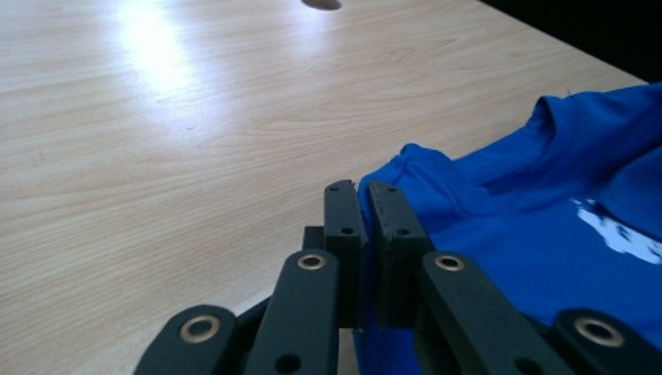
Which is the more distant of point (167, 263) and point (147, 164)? Point (147, 164)
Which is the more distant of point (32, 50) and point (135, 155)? Point (32, 50)
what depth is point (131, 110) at 22.5 cm
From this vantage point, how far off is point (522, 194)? 21.9 cm
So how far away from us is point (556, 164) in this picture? 22.1 cm
